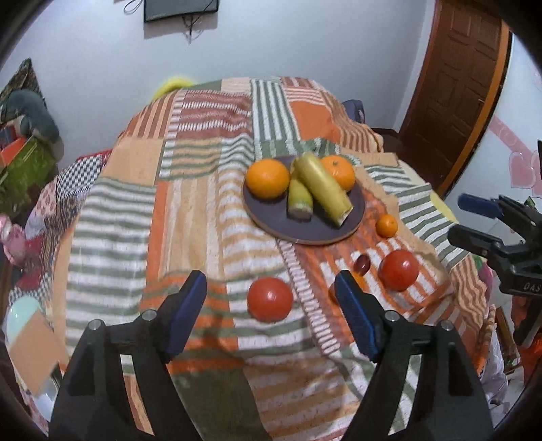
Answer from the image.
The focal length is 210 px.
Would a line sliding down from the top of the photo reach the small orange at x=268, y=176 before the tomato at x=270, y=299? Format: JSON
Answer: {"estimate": "yes"}
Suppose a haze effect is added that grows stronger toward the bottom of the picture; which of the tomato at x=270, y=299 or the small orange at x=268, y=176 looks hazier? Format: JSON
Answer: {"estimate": "the tomato"}
